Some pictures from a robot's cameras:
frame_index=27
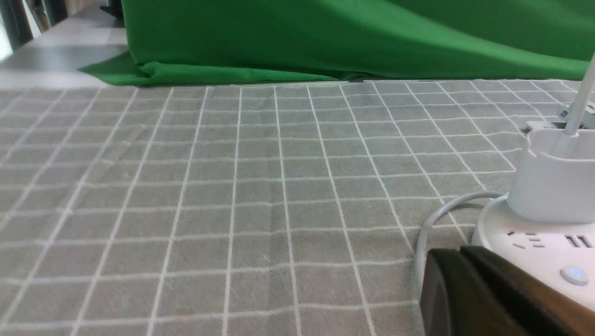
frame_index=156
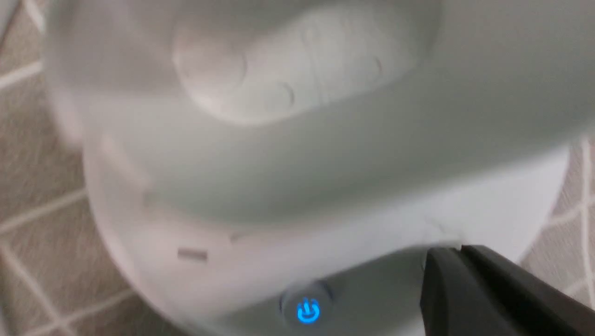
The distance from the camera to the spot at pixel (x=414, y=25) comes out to 103 mm.
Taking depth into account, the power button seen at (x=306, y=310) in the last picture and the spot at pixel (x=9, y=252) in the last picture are 96 mm apart.
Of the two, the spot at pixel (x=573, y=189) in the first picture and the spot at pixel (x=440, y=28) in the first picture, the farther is the spot at pixel (x=440, y=28) in the first picture.
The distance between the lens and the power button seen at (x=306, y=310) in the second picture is 124 mm.
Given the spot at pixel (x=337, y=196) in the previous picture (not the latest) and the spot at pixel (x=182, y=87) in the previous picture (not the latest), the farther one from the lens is the spot at pixel (x=182, y=87) in the previous picture (not the latest).
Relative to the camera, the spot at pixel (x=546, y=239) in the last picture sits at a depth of 159 mm.
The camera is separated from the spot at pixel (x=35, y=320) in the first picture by 283 mm.
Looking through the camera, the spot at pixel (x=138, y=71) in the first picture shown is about 646 mm away.
